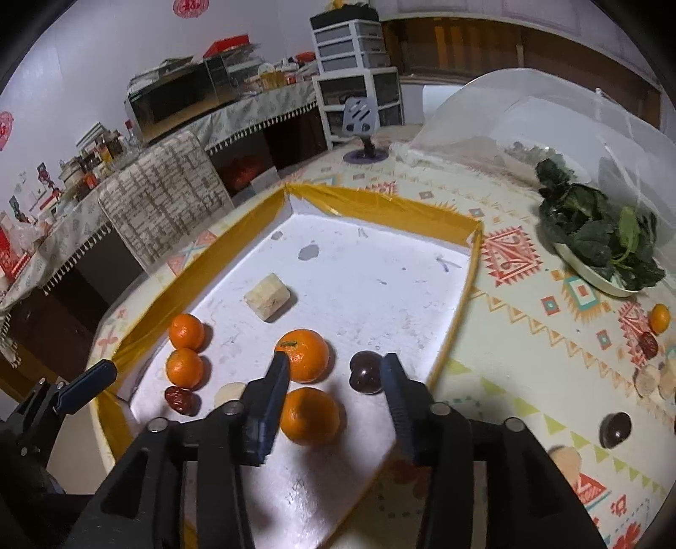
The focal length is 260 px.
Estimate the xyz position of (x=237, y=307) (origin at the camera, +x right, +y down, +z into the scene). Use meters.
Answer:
(-0.092, 0.015, 0.234)

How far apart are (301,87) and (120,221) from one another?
45.96 inches

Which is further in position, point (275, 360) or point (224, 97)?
point (224, 97)

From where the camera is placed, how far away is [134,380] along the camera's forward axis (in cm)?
19.0

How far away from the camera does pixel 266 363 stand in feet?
0.622

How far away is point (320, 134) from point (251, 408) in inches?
65.57

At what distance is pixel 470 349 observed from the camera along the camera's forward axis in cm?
16.9

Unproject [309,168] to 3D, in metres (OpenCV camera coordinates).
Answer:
(-0.044, -0.219, 0.426)

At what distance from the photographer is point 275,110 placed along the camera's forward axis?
43.19 inches

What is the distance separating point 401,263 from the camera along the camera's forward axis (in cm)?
23.0

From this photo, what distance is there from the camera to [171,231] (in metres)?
0.738

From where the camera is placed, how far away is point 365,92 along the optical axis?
1.027 metres

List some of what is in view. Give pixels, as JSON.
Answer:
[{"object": "tray", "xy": [467, 270]}]

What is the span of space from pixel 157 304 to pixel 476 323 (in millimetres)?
282

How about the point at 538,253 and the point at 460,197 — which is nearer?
the point at 538,253

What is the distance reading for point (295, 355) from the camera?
0.158m

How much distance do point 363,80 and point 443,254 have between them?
1264mm

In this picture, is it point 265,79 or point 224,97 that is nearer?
point 224,97
